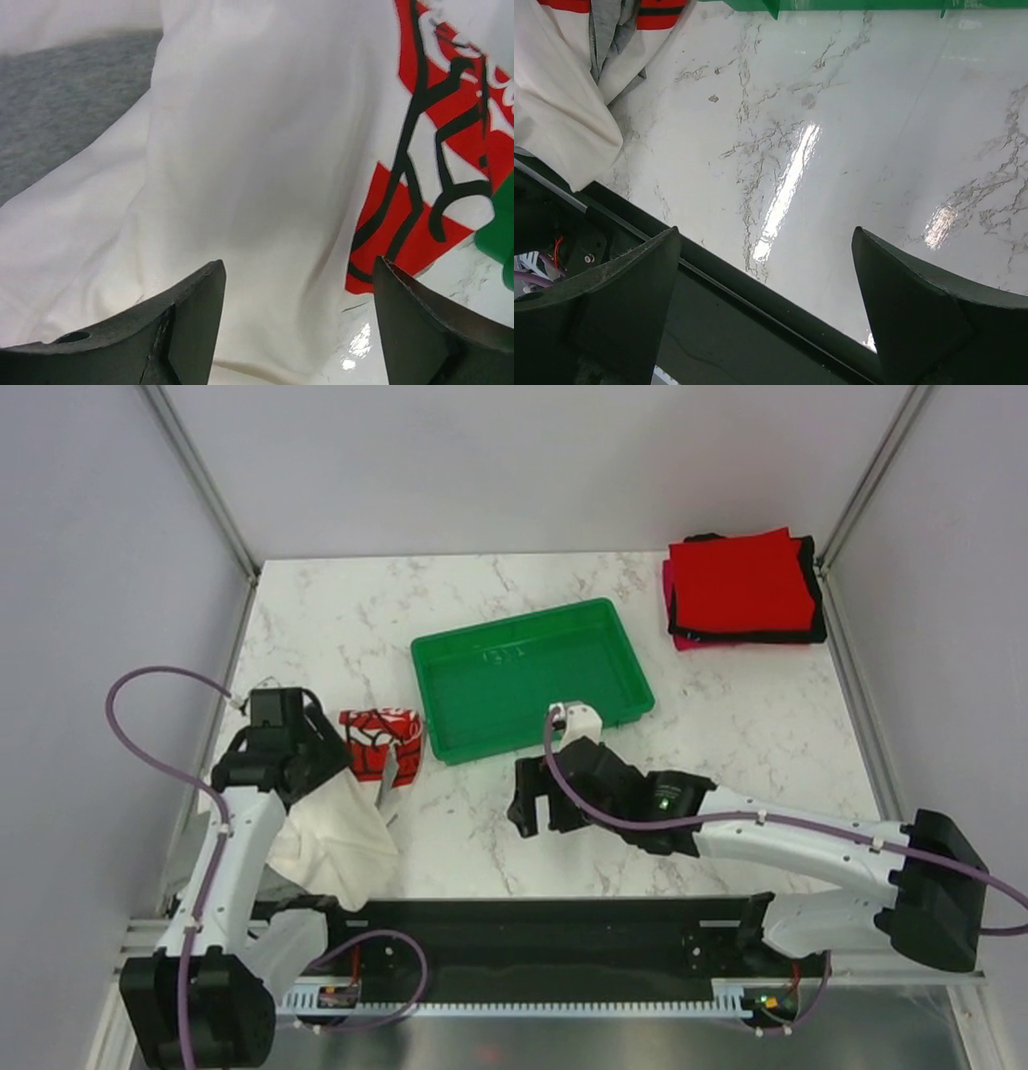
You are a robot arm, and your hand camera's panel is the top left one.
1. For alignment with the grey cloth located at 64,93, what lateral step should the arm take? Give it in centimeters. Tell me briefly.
About 12.5 centimetres to the left.
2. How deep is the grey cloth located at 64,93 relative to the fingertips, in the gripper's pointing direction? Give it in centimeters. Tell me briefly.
Something like 9.6 centimetres.
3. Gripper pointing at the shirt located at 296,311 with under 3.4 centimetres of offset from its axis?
No.
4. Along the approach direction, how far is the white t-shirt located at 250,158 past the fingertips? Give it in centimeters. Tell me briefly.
4.7 centimetres more.
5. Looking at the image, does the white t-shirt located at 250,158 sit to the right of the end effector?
No.
